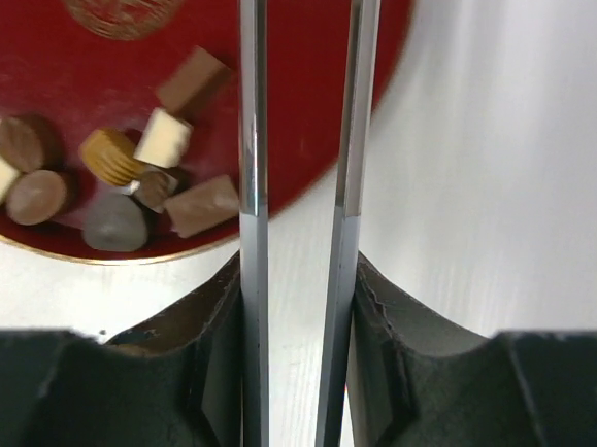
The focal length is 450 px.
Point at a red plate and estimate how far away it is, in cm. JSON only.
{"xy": [75, 27], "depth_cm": 23.4}
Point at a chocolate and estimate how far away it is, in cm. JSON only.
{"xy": [203, 207], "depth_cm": 22.4}
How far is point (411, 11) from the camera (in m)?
0.199
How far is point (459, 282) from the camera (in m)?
0.240
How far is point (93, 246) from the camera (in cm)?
22.9
